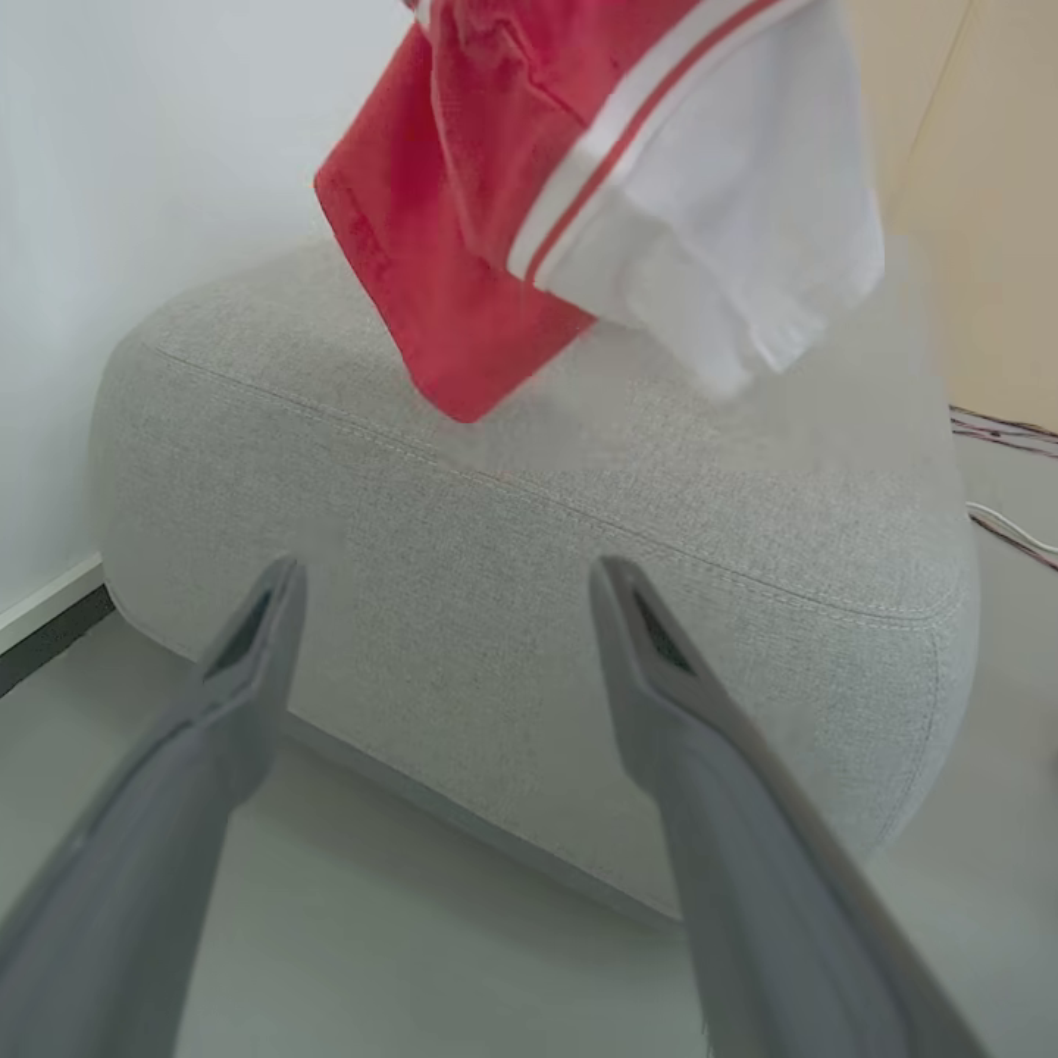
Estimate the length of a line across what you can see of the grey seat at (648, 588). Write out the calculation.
Real size ~ 50.6 cm
Edge pixels: (105, 559), (975, 606)
Size in pixels = sqrt((975 - 105)**2 + (606 - 559)**2) = 871 px
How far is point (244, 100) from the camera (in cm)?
61.0
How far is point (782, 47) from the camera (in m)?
0.200
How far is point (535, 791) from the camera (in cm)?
39.7
